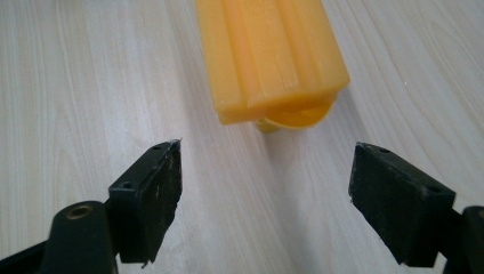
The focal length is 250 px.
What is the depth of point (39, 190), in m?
0.205
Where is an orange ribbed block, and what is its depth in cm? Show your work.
Pixel: (276, 69)
Endpoints: (207, 67), (341, 57)
Size in pixels = √((341 − 207)² + (67 − 57)²) = 134 px
Actual size ≈ 7.0 cm
Distance from the camera = focal length × actual size / size in pixels = 250 × 7.0 / 134 = 13.1 cm
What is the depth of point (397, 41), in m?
0.224
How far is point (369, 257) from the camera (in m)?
0.179
